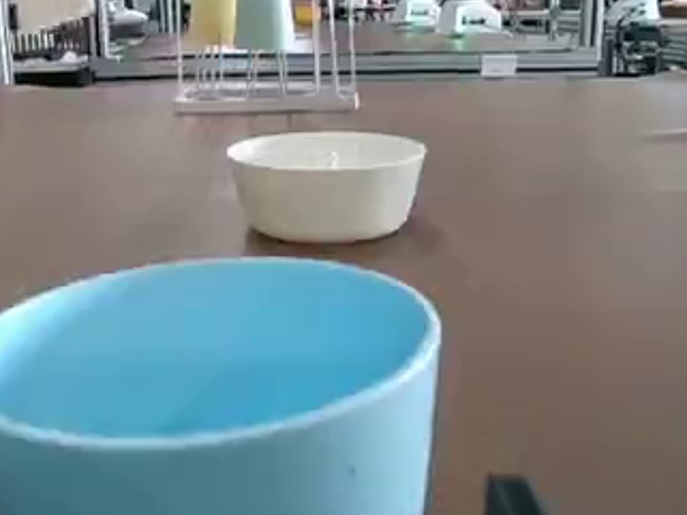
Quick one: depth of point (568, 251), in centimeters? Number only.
45.7
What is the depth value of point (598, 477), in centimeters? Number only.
24.9
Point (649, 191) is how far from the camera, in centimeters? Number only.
58.4
